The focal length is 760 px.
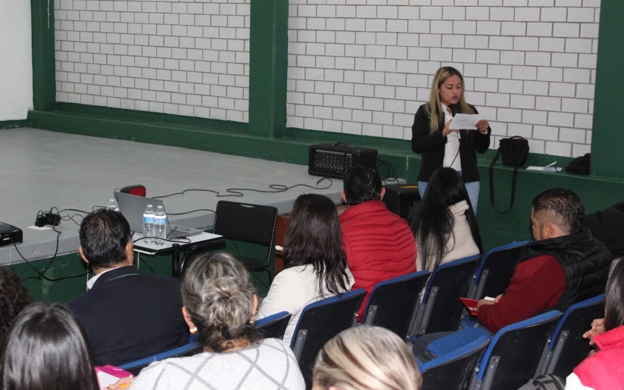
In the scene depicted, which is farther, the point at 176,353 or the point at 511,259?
the point at 511,259

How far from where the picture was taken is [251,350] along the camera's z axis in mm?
2006

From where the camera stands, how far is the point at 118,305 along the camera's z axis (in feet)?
8.87

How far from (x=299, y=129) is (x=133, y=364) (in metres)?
5.89

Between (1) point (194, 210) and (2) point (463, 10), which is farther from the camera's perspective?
(2) point (463, 10)

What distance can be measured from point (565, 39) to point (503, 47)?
0.55m

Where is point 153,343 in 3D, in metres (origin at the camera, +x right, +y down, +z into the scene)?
(-0.58, 0.54, 2.78)

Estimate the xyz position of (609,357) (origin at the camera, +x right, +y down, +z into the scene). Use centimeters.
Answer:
(84, 46, 216)

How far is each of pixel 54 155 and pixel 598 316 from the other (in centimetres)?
633

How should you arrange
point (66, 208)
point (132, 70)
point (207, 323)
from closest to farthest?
point (207, 323), point (66, 208), point (132, 70)

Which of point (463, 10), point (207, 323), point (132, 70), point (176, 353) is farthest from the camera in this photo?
point (132, 70)

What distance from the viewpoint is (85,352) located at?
1.66 metres

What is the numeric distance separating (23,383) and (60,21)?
30.7ft

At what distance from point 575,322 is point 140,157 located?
5802 mm

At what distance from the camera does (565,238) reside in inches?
129

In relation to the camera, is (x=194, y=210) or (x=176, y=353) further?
(x=194, y=210)

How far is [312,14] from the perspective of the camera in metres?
7.91

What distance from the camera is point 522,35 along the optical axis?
658 cm

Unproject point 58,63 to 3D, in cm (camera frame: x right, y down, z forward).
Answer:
(-342, -178, 1027)

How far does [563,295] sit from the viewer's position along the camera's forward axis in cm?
326

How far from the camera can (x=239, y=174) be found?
23.6 ft

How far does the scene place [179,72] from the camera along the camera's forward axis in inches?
357

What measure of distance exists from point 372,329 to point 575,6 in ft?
18.0
